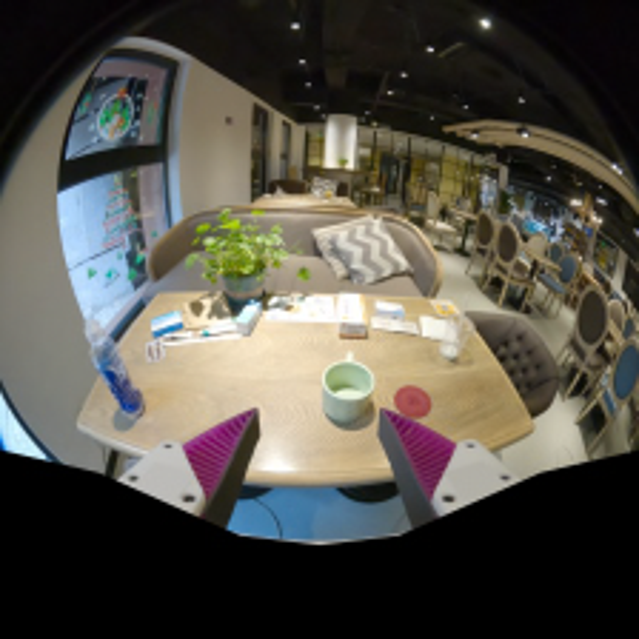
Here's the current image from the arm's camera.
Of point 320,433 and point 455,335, point 320,433 is lower.
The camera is 44.3 centimeters above the table.
